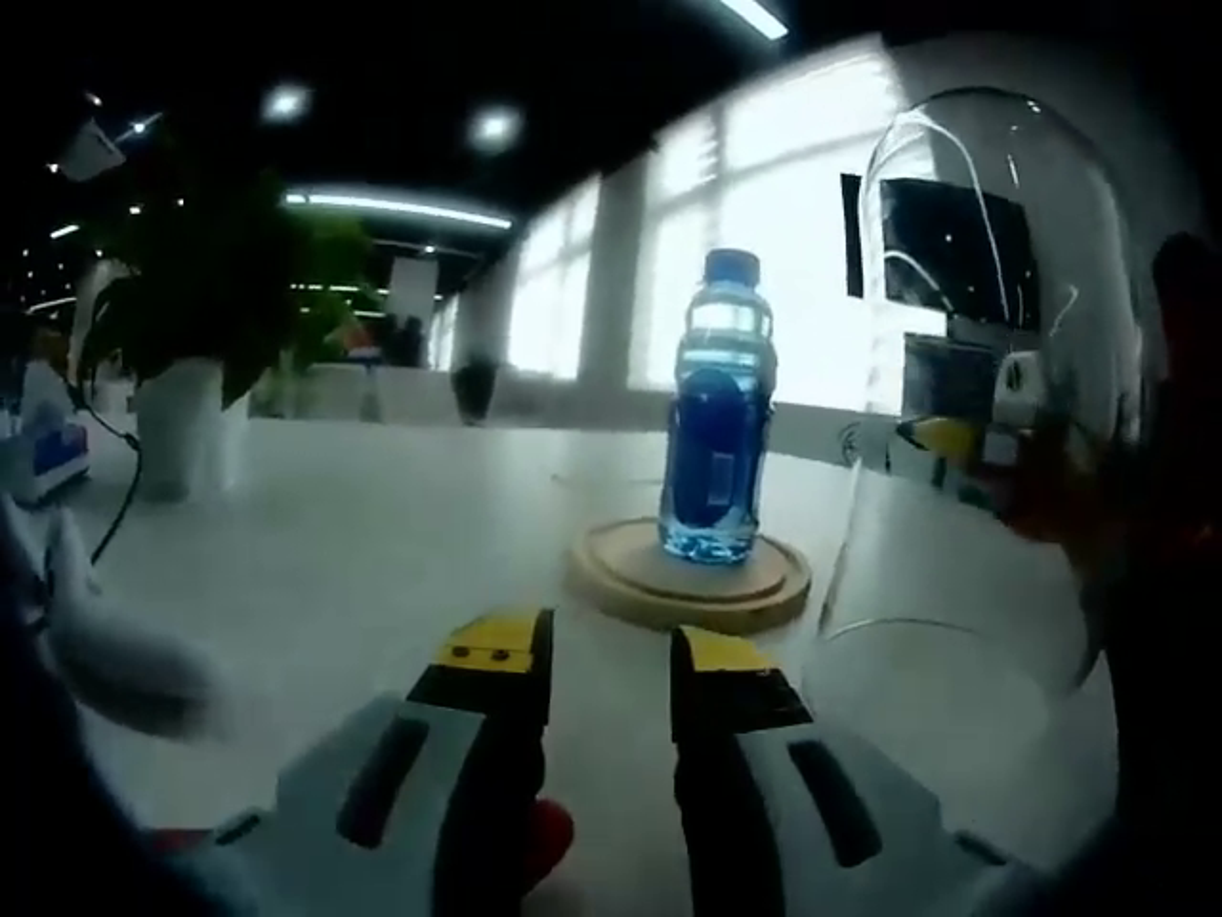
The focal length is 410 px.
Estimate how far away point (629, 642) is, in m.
0.19
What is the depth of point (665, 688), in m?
0.15
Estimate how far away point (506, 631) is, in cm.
9.8
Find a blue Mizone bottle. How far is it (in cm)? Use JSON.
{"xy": [728, 358], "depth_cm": 23.7}
